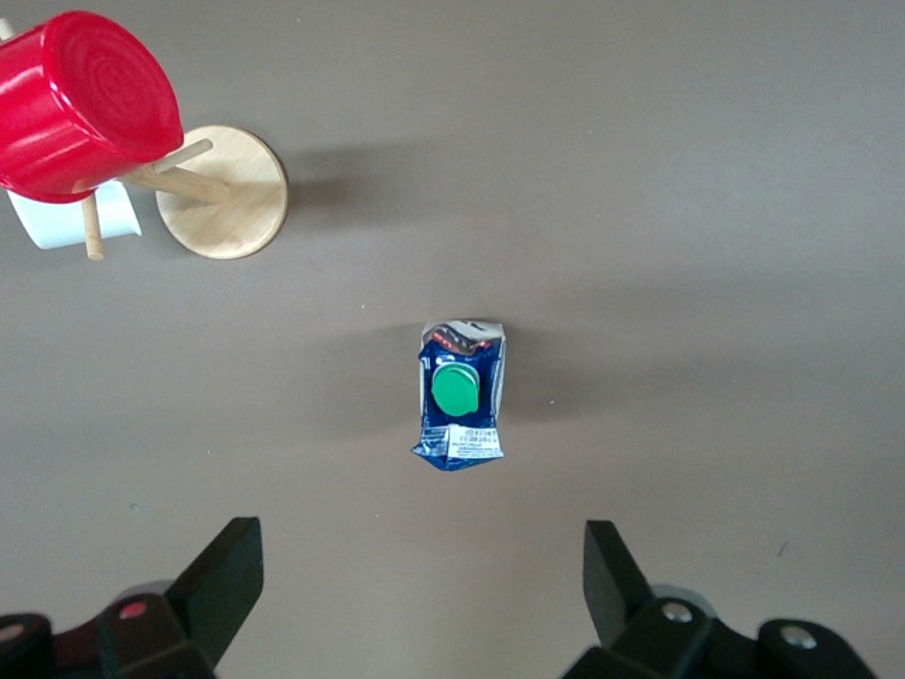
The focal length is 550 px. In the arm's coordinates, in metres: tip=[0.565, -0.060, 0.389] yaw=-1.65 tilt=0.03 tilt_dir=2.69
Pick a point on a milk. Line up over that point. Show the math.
Milk: at (461, 392)
Going straight down, the gripper lands at: (445, 406)
Error right in the picture ≈ 0.010 m
Error up in the picture ≈ 0.010 m
Picture right, in the arm's axes = (cos(yaw), sin(yaw)) = (cos(-1.65), sin(-1.65)) = (-0.079, -0.997)
Picture up, in the arm's axes = (-sin(yaw), cos(yaw)) = (0.997, -0.079)
Move = error right × picture right + error up × picture up = 0.010 × (-0.079, -0.997) + 0.010 × (0.997, -0.079) = (0.009, -0.011) m
Goal = tip + move = (0.565, -0.060) + (0.009, -0.011) = (0.574, -0.071) m
Distance to move = √(0.009² + (-0.011)²) = 0.014 m
Lined up before moving (within 0.02 m)? 0.014 < 0.02, so yes
